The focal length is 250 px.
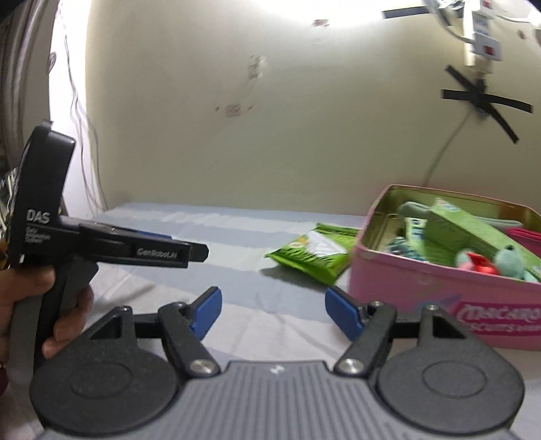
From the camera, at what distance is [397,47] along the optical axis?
0.32 meters

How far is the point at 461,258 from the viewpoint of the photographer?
204mm

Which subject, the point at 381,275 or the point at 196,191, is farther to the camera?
the point at 196,191

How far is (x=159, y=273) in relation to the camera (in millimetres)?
304

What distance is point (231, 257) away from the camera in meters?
0.34

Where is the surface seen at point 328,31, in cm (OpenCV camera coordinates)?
(9.2, -37.1, 34.1)

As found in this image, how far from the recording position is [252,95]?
437mm

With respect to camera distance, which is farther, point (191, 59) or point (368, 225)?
point (191, 59)

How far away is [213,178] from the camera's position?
54.1 cm

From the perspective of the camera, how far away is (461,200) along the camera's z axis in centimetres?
36.3

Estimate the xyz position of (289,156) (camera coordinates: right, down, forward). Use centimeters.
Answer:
(2.3, -15.2, 47.1)

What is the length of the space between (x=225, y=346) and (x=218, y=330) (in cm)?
2.3

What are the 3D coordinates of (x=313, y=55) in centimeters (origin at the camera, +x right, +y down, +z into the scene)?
(6.5, -32.7, 37.1)

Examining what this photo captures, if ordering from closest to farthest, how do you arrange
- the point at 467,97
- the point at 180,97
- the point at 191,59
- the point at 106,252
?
the point at 106,252
the point at 467,97
the point at 191,59
the point at 180,97

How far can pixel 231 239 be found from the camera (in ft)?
1.28

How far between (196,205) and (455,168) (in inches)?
22.48

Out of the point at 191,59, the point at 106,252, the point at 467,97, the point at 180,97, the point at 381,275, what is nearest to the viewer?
the point at 106,252

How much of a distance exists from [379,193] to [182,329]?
447 millimetres

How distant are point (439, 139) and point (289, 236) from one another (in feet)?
1.08

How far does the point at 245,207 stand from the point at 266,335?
1.225 feet

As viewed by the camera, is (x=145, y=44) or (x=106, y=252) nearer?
(x=106, y=252)

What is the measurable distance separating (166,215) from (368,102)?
47.3 centimetres

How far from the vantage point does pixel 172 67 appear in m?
0.45
